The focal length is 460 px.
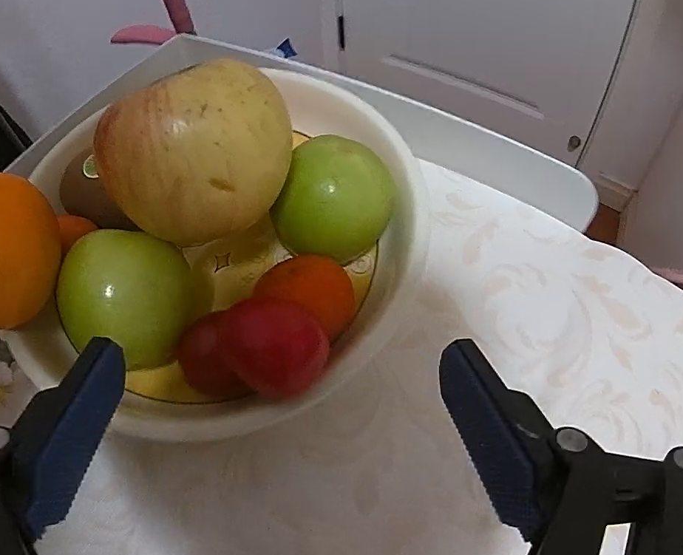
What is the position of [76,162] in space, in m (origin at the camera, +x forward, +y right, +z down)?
(0.189, -0.128, -0.054)

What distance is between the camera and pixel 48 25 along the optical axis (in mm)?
515

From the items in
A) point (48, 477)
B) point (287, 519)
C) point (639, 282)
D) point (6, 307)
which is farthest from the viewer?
point (639, 282)

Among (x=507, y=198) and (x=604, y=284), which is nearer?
(x=604, y=284)

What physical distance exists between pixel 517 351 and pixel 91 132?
243mm

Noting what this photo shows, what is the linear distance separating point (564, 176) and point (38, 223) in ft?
0.722

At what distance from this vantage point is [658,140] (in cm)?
90.2

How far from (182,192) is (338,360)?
7.4 centimetres

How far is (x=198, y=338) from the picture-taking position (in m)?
0.154

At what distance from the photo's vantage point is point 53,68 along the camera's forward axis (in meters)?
0.567

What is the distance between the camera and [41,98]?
0.576 meters

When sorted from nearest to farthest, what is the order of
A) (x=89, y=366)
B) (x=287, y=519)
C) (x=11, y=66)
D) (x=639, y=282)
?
(x=89, y=366), (x=287, y=519), (x=639, y=282), (x=11, y=66)

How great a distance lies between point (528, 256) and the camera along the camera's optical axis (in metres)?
0.205

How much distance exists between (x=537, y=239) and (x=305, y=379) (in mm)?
137

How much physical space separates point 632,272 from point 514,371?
86 mm

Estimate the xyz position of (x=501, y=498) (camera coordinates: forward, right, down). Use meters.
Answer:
(0.082, 0.034, 0.046)

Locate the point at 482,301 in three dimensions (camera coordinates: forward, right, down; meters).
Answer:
(0.196, 0.063, 0.011)

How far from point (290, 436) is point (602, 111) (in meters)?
1.127

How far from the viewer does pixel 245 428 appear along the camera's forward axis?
138 mm

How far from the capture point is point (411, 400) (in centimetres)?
17.5

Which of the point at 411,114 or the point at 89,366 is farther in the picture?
the point at 411,114

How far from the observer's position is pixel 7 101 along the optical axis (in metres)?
0.521

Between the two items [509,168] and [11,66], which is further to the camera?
[11,66]
